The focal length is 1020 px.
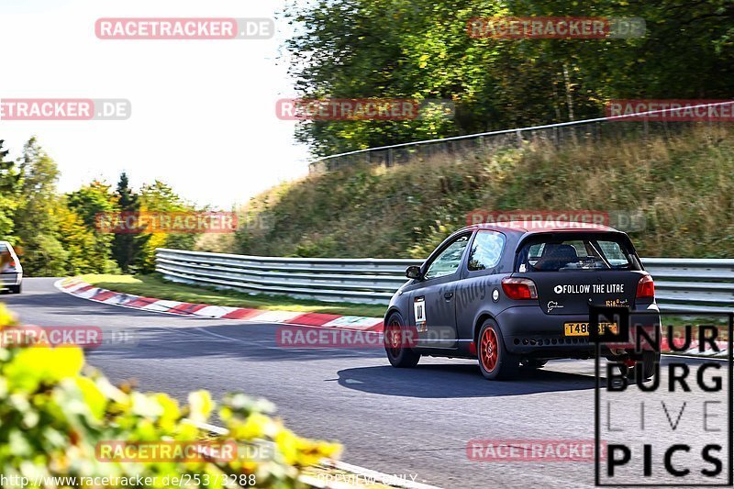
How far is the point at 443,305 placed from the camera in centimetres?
1180

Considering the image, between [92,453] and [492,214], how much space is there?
2455cm

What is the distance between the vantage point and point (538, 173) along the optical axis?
88.7 feet

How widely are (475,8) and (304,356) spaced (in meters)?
26.7

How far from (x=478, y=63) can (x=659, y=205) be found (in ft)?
54.2

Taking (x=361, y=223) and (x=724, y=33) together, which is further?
(x=361, y=223)

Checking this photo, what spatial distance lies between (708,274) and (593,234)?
5.41m

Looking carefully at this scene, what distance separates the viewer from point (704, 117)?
23.6m

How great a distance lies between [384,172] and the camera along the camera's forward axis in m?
33.1

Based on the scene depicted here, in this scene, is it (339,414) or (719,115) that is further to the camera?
(719,115)

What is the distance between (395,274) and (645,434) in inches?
559

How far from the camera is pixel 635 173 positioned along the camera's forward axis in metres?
24.3

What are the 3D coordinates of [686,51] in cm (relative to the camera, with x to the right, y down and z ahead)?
(829, -500, 2652)

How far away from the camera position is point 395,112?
36875mm

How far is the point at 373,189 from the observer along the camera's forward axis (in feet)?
108

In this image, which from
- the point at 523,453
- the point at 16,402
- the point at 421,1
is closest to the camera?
the point at 16,402

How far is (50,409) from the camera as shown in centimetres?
237

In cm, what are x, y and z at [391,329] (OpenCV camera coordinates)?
(31, 109, 1303)

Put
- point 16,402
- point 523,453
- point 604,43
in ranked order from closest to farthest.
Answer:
point 16,402
point 523,453
point 604,43

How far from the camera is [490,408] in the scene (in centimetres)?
910

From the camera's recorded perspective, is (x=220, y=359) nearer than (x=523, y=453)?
No

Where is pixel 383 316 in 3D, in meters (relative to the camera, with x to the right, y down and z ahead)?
(0.31, 1.37, 19.52)

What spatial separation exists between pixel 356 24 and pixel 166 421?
3676 centimetres
